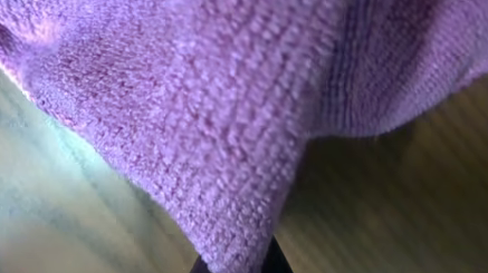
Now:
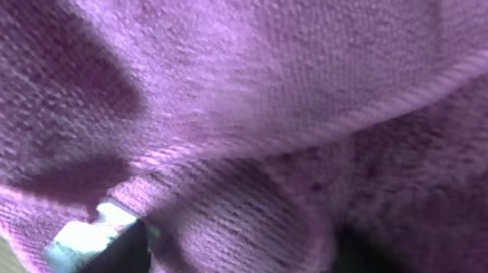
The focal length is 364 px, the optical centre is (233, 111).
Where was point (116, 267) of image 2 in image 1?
on the gripper
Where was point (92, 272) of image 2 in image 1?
on the gripper
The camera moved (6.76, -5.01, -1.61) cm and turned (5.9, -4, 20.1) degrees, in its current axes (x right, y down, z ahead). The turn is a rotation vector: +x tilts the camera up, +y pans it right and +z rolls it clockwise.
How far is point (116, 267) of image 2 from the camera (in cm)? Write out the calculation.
In image 1: it moves with the camera, so can't triangulate
Estimated depth ≈ 7.2 cm
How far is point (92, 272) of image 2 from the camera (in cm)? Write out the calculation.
In image 1: it moves with the camera, so can't triangulate
Estimated depth ≈ 6.8 cm
